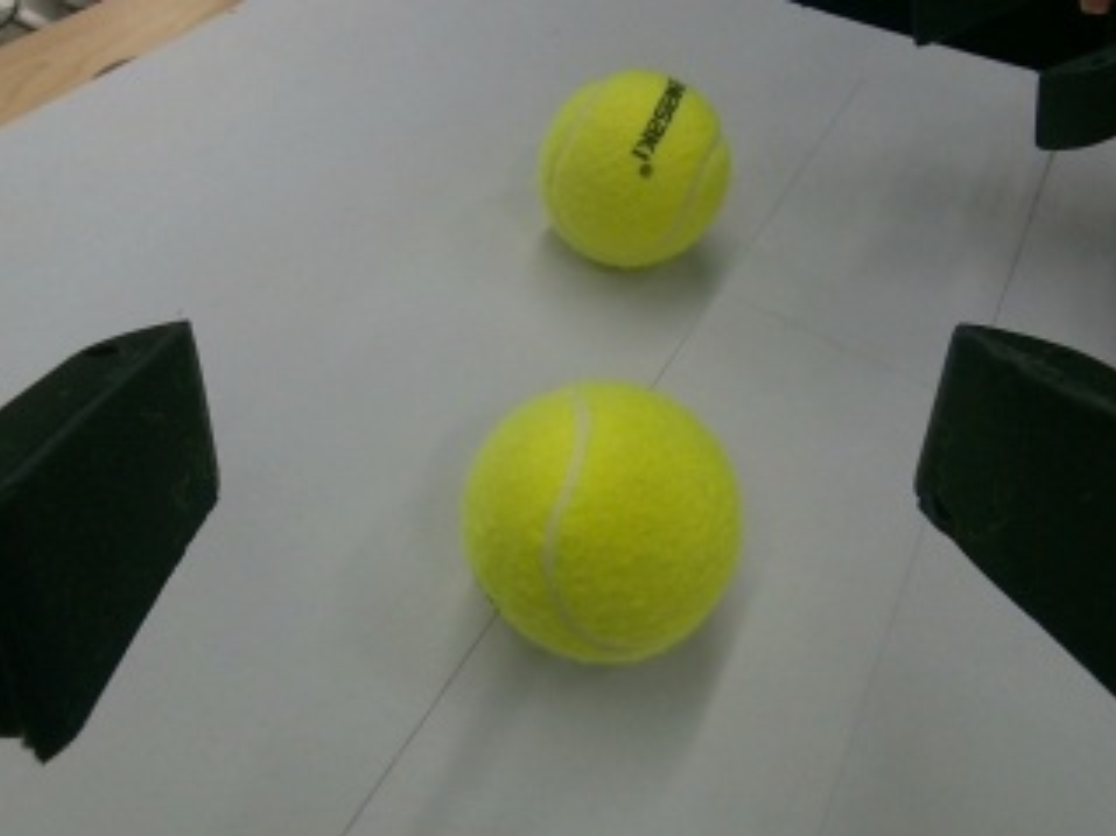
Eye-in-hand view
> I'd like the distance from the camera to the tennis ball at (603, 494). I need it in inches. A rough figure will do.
6
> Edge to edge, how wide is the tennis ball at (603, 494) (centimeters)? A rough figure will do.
6
